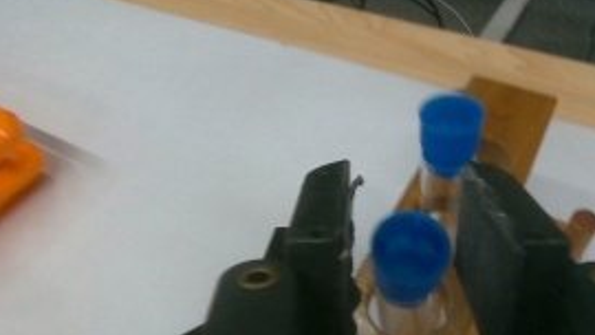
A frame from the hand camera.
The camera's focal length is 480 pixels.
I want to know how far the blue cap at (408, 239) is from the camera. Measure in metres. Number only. 0.085
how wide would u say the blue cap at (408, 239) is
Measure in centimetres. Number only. 1.3
